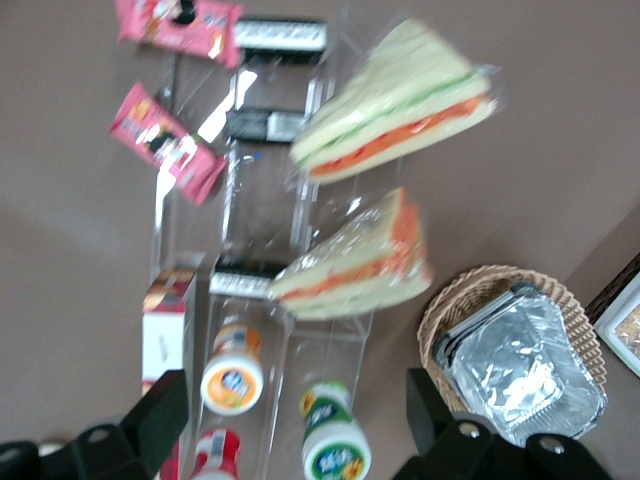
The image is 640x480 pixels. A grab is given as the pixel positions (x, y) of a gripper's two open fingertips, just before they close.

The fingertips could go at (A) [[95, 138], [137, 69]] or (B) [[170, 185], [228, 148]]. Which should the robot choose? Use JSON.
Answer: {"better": "B", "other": "slips"}

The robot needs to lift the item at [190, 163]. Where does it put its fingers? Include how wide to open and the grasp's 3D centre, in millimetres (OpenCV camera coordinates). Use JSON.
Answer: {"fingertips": [[153, 169], [195, 121]], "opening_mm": 71, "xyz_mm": [-165, -105, 422]}

